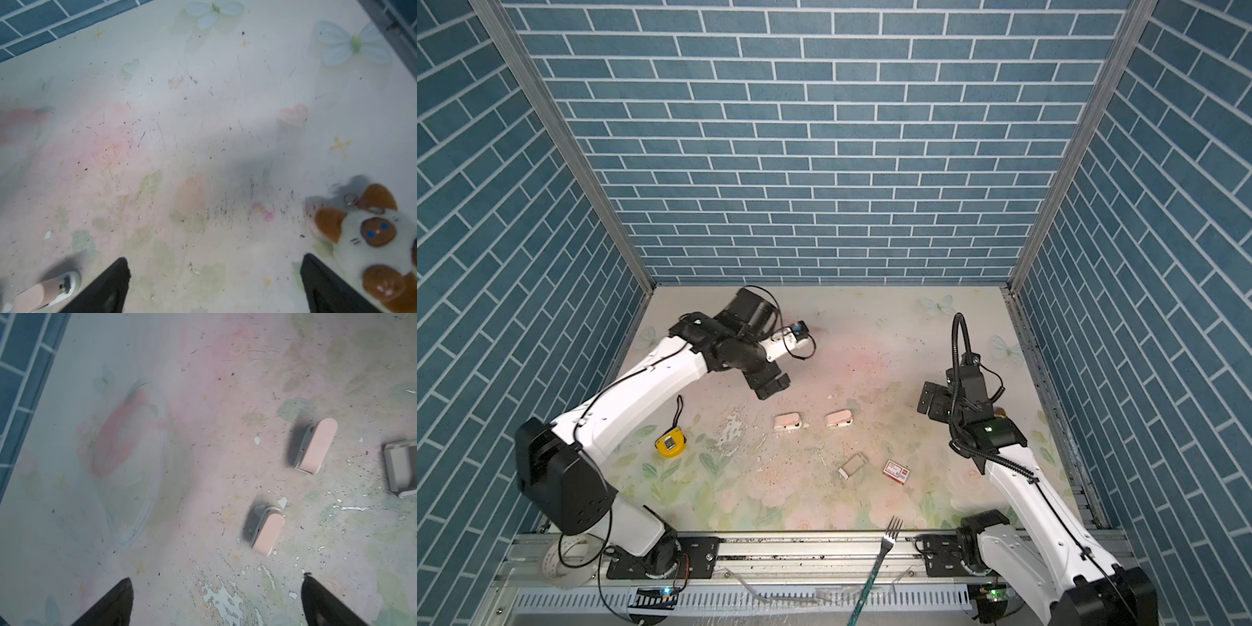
Tell me which of pixel x=31, y=328 and the pale open tray located at x=402, y=467 is more distant from the lens. Tell me briefly.
=> Pixel x=31, y=328 is the farther one.
Give me the depth of pixel x=263, y=418. Tell me briefly.
=> It's 0.265 metres away.
How far from pixel x=31, y=328 is the pale open tray located at x=402, y=467? Tell me briefly.
=> About 0.626 metres.
How much distance separates the camera from pixel x=282, y=519? Tell me briefly.
=> The camera is 0.216 metres from pixel x=282, y=519.
